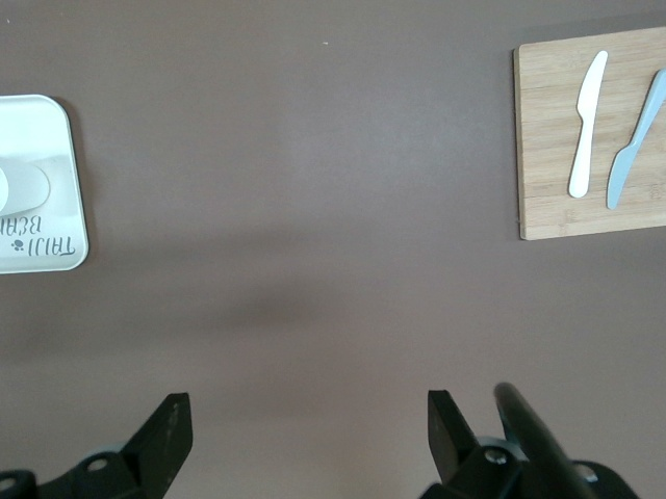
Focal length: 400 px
Comparing pixel [365, 458] and pixel [375, 115], the smaller distance from the camera belongs to pixel [375, 115].
Judging by eye, pixel [595, 272] is 21.2 in from the camera.
The depth of pixel [640, 296] is 21.4 in.
The distance between the lens and pixel [394, 141] is 20.0 in.
From pixel [365, 458] to pixel [394, 141] it is 17.7 in.
From the lens, pixel [450, 201] is about 20.5 in away.
The distance between the lens and pixel [507, 35] is 19.2 in.
